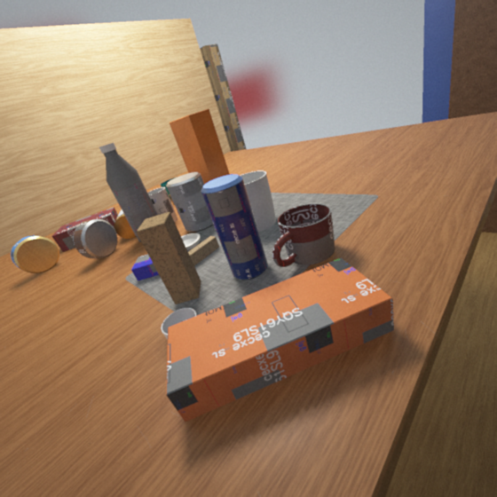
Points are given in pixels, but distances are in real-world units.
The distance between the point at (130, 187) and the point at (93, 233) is 5 inches.
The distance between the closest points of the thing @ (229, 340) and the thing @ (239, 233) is 3 inches.
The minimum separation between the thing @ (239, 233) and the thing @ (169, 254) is 2 inches.
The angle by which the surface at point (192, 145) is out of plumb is 0°.
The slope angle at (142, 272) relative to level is 90°.
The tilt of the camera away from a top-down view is 63°.
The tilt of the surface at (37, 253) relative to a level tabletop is 90°.
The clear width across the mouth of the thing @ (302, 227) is 3 inches.
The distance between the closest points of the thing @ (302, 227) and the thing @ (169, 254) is 4 inches.
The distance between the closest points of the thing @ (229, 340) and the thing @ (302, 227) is 2 inches.
